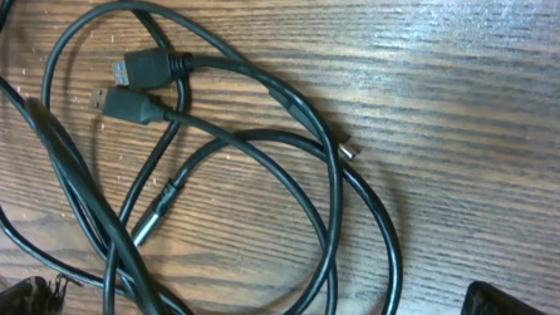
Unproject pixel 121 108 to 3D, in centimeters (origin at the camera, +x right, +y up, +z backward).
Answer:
(-7.1, 2.2, -18.0)

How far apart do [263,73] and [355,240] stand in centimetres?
7.5

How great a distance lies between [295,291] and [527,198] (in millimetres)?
96

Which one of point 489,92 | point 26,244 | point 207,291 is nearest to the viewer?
point 489,92

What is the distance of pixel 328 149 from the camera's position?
0.499 feet

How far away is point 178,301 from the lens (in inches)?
7.92

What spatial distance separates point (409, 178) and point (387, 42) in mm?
50

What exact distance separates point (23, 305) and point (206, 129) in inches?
4.04

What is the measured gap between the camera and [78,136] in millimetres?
206

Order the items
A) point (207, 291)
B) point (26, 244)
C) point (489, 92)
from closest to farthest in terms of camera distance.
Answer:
point (489, 92)
point (207, 291)
point (26, 244)

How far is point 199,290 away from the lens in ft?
0.641

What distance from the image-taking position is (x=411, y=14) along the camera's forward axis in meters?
0.140

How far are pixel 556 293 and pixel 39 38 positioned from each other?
0.251 meters

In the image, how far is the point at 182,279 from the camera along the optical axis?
19.8 centimetres

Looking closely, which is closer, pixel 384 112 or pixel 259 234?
pixel 384 112

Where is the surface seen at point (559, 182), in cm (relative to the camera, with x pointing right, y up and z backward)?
(9.0, -0.8, -13.4)

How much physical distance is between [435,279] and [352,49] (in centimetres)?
9.1

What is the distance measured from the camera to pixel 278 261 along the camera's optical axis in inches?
6.96

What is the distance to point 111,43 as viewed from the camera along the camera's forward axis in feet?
0.618

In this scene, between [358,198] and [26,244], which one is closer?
[358,198]

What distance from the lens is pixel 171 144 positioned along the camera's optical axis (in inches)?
7.33

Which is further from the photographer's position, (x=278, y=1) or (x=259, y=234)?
(x=259, y=234)

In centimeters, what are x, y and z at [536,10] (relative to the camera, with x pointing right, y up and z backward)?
(8.0, 4.6, -12.7)
